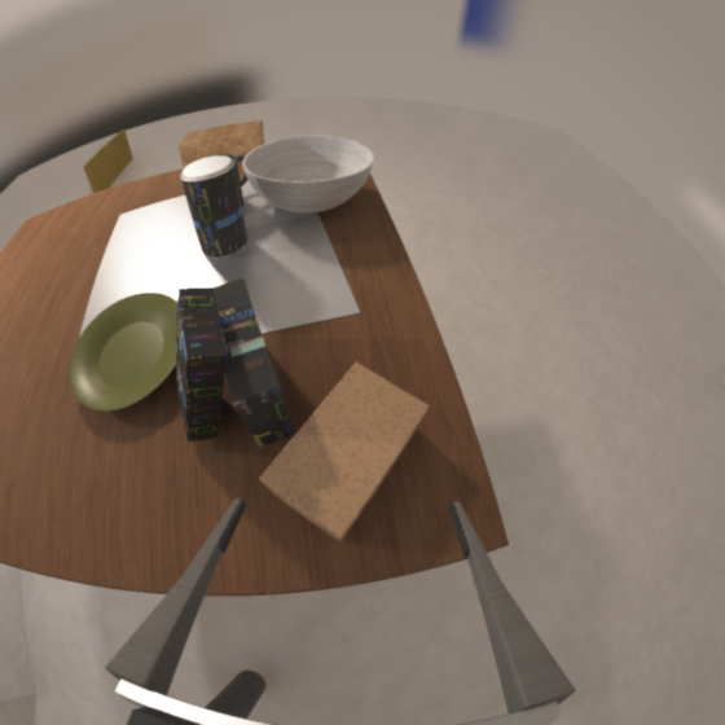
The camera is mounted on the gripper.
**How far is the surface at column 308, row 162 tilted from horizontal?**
56 degrees

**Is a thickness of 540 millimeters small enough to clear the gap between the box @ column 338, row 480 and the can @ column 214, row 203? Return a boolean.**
false

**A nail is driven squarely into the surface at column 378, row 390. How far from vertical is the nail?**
0 degrees

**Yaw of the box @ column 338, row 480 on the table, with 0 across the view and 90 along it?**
56 degrees

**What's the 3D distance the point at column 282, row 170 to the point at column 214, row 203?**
217 millimeters

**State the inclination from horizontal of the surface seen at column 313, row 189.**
77 degrees

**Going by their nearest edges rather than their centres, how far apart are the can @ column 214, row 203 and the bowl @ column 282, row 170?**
31 millimeters

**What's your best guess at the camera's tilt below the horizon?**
56 degrees

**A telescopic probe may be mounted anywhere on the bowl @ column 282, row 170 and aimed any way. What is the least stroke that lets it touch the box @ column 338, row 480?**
250 millimeters

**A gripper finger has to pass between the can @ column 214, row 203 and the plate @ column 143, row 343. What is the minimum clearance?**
86 millimeters

